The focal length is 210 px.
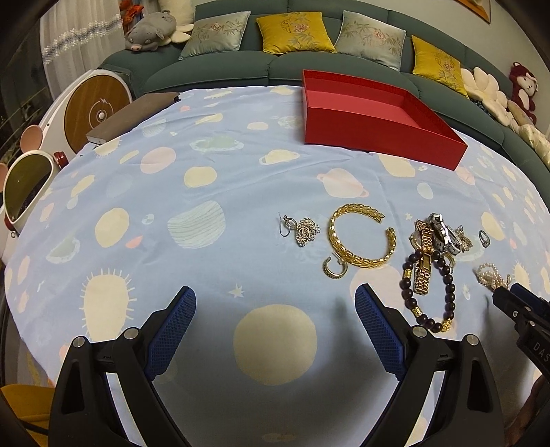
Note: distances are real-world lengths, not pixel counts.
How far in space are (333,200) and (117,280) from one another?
20.0 centimetres

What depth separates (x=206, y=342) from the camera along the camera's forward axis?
0.116 m

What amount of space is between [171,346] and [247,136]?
0.816 ft

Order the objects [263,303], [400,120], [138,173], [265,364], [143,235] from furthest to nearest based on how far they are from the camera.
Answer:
[400,120], [138,173], [143,235], [263,303], [265,364]

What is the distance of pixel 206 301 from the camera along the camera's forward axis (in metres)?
0.132

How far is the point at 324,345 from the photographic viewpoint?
11.6cm

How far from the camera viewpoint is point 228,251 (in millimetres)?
155

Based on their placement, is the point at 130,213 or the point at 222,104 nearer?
the point at 130,213

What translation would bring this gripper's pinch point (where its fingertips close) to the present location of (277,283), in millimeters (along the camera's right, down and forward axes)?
(1, 1, 10)

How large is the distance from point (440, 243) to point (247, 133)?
0.847 ft

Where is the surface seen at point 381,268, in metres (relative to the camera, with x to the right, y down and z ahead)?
(0.080, 0.028, 0.147)

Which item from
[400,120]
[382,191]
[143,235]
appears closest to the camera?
[143,235]

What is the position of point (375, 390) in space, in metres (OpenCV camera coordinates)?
(0.062, 0.099, 0.094)

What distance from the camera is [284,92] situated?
35.8 centimetres

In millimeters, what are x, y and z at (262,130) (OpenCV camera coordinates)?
(-19, -136, 265)

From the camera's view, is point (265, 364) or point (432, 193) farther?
point (432, 193)

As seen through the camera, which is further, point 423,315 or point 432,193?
point 432,193

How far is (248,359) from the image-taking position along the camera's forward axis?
0.111m

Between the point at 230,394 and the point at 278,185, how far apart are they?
0.174 m

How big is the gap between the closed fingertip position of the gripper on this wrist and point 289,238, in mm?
44

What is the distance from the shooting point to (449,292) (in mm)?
126

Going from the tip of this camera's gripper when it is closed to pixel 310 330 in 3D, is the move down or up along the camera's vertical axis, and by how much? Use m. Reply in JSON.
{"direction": "down", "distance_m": 0.027}

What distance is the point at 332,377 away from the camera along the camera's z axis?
10.3 cm

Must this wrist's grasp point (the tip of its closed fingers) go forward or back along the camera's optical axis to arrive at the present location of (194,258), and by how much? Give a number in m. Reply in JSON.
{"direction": "forward", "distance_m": 0.020}

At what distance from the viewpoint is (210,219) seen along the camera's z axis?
17.2 centimetres

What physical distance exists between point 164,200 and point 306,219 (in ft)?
0.447

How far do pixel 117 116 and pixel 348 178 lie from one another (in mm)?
501
